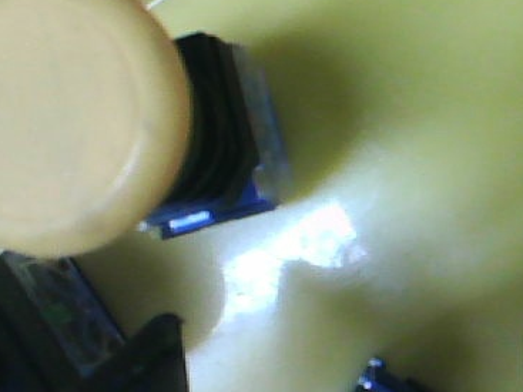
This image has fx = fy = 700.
> I want to know the distance between the gripper fingertips and the yellow button at (x=53, y=101).
63 millimetres
